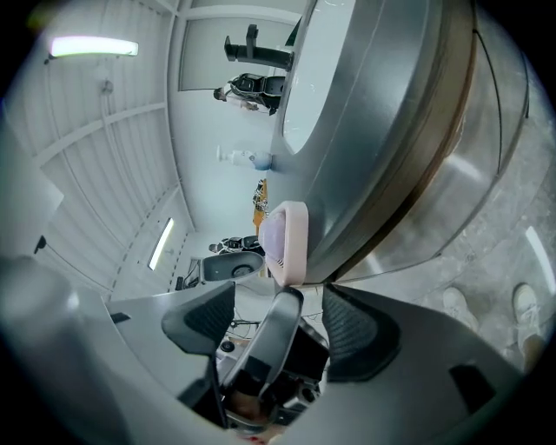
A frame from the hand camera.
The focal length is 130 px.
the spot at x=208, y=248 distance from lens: 3.9m
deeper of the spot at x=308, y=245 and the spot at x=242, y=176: The spot at x=242, y=176
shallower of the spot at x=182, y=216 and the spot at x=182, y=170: The spot at x=182, y=170
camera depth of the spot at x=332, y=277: 0.2m
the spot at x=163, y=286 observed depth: 2.5m
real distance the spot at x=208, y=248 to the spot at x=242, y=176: 2.6m
